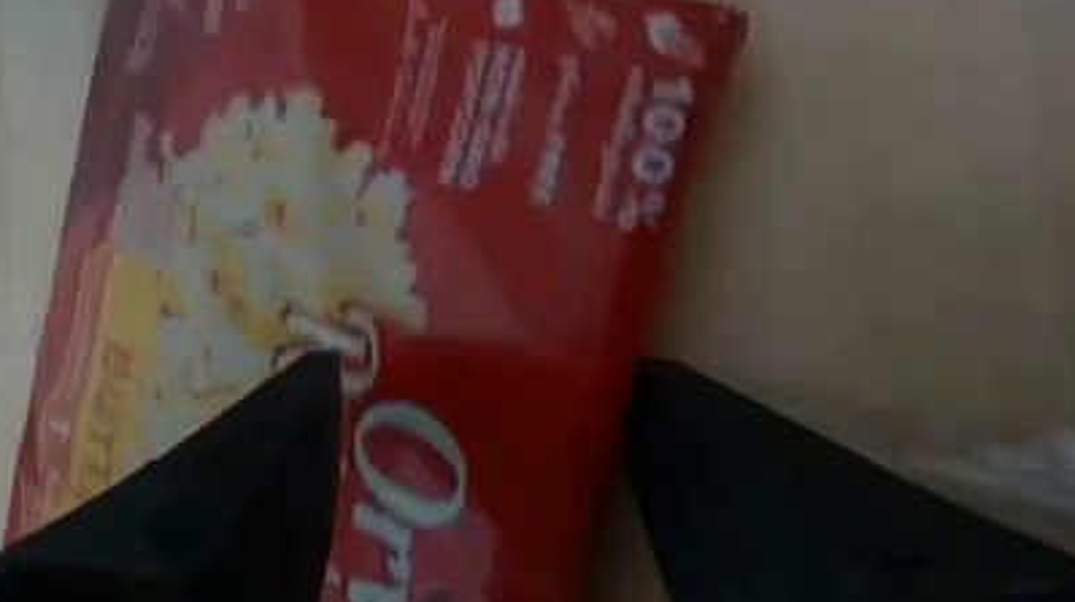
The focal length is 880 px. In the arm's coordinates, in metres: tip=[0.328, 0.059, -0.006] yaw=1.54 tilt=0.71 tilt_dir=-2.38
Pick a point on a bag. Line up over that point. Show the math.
Bag: pixel (360, 373)
Spot straight below the gripper: (503, 397)
Gap right in the picture ≈ -0.013 m
Gap up in the picture ≈ 0.003 m
Picture right, in the arm's axes = (cos(yaw), sin(yaw)) = (cos(1.54), sin(1.54)) = (0.031, 1.000)
Picture up, in the arm's axes = (-sin(yaw), cos(yaw)) = (-1.000, 0.031)
Move = gap right * picture right + gap up * picture up = -0.013 * (0.031, 1.000) + 0.003 * (-1.000, 0.031) = (-0.003, -0.013) m
Goal = tip + move = (0.328, 0.059) + (-0.003, -0.013) = (0.325, 0.046) m
Length of the move = sqrt((-0.003)^2 + (-0.013)^2) = 0.013 m
Lined up already (within 0.02 m)? 0.013 < 0.02, so yes
